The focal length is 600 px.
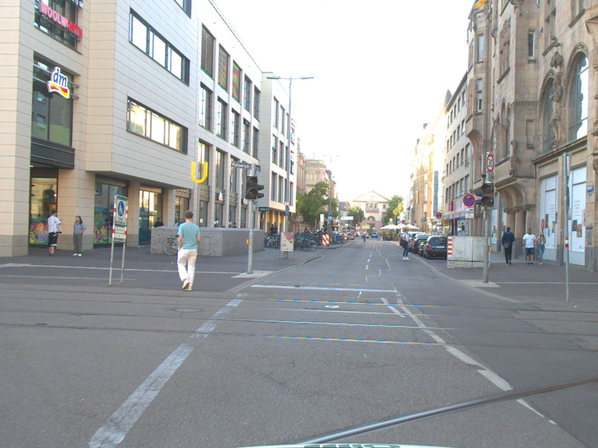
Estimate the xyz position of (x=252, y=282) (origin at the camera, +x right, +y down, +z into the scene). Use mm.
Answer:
(-1357, 1638, 17773)

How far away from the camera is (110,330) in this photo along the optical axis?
371 inches

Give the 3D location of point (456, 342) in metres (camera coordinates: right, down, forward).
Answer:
(2.36, 1.69, 8.97)

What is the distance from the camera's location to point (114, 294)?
1442 cm

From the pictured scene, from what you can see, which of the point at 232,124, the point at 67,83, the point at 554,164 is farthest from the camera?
the point at 232,124

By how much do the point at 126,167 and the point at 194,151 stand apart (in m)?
11.2

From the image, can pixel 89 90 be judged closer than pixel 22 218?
No

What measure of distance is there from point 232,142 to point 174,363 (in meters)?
51.9

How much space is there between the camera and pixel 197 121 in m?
47.1

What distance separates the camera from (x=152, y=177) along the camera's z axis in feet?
113

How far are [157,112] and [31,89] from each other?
1046cm

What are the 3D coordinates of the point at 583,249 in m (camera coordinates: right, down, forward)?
(12.18, 1.05, 25.43)

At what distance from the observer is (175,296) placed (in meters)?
14.1

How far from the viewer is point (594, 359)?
7.96m

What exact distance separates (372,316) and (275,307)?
7.04ft

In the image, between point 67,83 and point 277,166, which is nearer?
point 67,83

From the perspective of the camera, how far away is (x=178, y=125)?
38.8 m

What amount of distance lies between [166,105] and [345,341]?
98.0 feet

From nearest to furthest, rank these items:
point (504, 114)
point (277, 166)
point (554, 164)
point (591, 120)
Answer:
point (591, 120), point (554, 164), point (504, 114), point (277, 166)

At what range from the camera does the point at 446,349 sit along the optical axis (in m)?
8.42

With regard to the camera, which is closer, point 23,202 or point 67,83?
point 23,202

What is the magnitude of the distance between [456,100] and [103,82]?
48.4m

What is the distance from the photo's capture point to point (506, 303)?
14.4 m
